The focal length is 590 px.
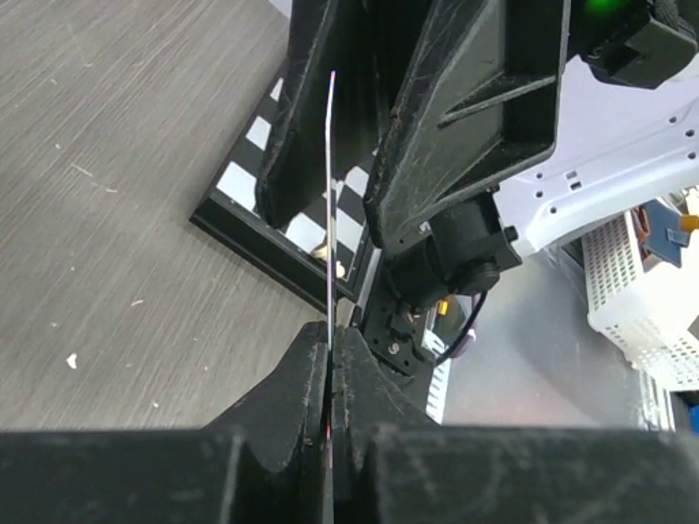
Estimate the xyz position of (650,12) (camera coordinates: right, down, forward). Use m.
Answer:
(0.129, -0.107, 0.253)

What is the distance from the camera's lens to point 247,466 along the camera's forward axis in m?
0.04

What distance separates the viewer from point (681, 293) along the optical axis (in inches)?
33.35

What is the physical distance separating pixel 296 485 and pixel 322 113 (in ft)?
0.46

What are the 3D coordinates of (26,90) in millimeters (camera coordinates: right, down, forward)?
(-253, -135, 453)

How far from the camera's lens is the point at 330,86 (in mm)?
171

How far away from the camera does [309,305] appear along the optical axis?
1.788ft

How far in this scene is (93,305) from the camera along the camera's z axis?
0.41 metres

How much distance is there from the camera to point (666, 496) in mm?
32

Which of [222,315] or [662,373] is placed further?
[662,373]

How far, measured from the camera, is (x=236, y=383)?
45.8 centimetres

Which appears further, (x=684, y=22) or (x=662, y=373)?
(x=662, y=373)

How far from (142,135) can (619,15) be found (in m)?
0.39

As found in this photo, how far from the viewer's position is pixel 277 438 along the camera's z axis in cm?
7.6

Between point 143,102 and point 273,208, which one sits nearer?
point 273,208

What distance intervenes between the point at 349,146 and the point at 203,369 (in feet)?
0.99

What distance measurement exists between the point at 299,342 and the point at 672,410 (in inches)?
38.79
